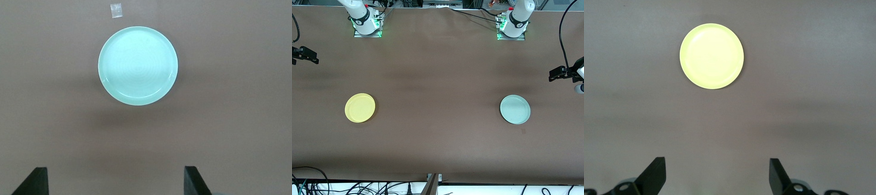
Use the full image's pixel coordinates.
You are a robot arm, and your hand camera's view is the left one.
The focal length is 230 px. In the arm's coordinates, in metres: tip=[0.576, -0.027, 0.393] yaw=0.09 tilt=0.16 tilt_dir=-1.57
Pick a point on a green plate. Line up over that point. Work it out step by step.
Green plate: at (138, 66)
Where the gripper would land: (128, 70)
Offset right in the picture ~ 0.024 m
Offset up in the picture ~ 0.008 m
Picture right, in the arm's axes = (cos(yaw), sin(yaw)) = (cos(0.09), sin(0.09)) = (0.996, 0.090)
Picture up, in the arm's axes = (-sin(yaw), cos(yaw)) = (-0.090, 0.996)
Move = offset right * picture right + offset up * picture up = 0.024 * (0.996, 0.090) + 0.008 * (-0.090, 0.996) = (0.023, 0.010) m
Target = tip + move = (0.576, -0.027) + (0.023, 0.010) = (0.599, -0.017) m
Distance to move = sqrt(0.023**2 + 0.010**2) = 0.025 m
Lined up already (within 0.02 m)? 0.025 >= 0.02, so no
